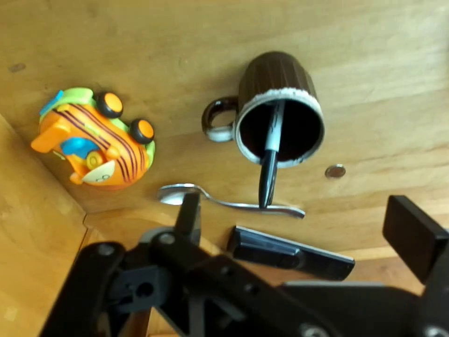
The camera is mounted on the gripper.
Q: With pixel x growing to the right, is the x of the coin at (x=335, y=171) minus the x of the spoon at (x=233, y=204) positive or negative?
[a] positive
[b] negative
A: a
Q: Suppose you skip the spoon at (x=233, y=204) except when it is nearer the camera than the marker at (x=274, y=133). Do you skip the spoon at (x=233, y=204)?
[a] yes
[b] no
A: a
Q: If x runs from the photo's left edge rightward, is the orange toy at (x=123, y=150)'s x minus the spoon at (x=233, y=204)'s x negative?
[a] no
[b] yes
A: b
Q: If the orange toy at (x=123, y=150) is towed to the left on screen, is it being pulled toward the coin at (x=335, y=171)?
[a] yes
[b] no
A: b
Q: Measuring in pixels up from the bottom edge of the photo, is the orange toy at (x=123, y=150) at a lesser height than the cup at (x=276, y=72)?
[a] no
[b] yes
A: b
